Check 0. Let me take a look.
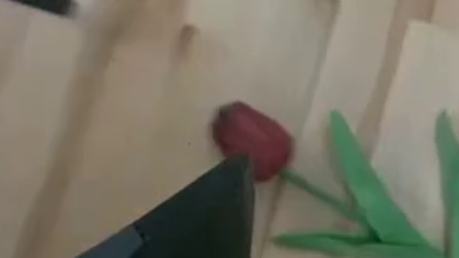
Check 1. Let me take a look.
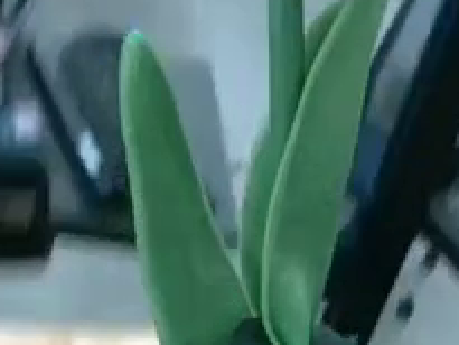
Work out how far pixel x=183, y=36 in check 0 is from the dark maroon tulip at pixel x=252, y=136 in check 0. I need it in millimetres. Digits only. 82
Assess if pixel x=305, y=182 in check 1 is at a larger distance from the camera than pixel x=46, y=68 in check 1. Nope.
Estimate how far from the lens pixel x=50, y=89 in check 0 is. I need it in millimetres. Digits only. 339
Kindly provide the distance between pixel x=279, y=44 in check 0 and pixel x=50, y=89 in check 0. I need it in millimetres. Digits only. 137
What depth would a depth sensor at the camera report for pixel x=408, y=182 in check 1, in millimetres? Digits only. 509
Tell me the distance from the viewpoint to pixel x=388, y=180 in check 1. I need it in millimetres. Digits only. 516
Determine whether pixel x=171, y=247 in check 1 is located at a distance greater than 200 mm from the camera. Nope.
